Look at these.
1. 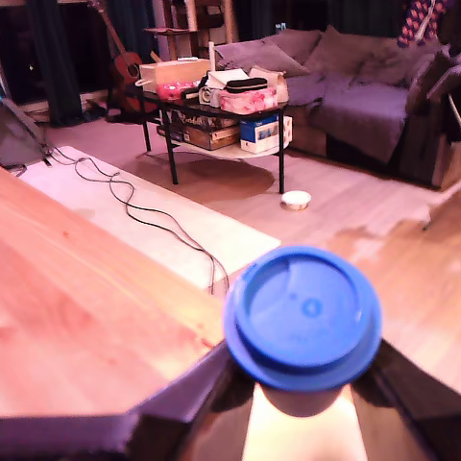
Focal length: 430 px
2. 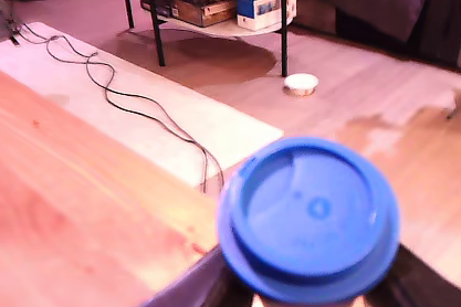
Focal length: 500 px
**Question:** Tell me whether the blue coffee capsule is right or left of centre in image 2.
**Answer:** right

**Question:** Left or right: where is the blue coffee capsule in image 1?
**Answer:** right

